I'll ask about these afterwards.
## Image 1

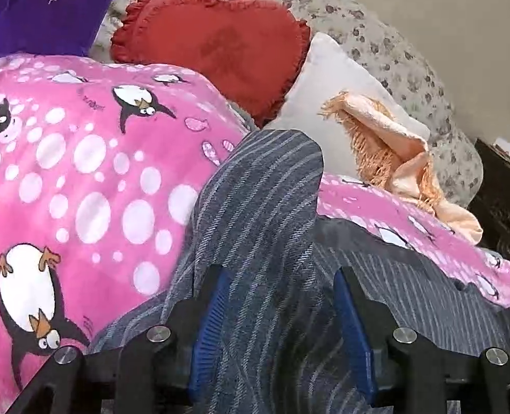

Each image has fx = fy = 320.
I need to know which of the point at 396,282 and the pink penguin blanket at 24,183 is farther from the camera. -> The point at 396,282
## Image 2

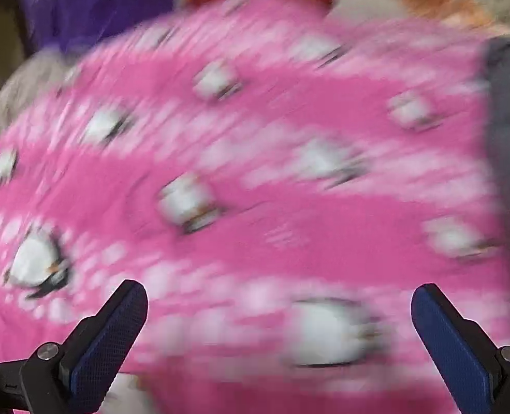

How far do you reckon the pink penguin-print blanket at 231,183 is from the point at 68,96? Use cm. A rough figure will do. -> About 21 centimetres
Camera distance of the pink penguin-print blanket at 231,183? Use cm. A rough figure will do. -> About 23 centimetres
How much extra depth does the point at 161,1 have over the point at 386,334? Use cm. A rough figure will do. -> About 35 centimetres
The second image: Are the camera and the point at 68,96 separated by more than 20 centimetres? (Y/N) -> Y
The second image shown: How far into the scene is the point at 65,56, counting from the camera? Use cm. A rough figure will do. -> About 47 centimetres
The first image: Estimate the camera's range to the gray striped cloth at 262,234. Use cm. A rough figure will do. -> About 15 centimetres
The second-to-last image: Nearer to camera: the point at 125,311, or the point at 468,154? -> The point at 125,311
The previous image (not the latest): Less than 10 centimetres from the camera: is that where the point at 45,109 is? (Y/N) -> N
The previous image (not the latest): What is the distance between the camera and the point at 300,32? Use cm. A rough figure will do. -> About 66 centimetres
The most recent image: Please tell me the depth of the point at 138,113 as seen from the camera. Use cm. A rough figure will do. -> About 26 centimetres
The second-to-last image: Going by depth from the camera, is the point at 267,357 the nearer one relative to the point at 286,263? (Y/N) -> Y
